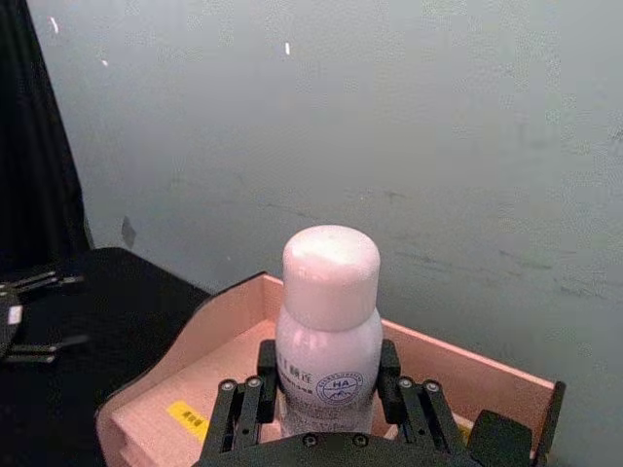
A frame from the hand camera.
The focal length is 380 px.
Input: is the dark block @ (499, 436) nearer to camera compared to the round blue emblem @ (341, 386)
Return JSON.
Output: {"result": false}
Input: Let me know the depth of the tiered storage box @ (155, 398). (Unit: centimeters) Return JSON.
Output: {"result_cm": 31.2}
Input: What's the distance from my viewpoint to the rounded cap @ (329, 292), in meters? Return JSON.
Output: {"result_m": 0.119}
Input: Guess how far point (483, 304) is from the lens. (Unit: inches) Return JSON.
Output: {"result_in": 13.6}
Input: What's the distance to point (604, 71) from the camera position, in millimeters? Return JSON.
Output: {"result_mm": 247}
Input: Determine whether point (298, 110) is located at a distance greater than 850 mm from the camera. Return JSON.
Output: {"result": false}
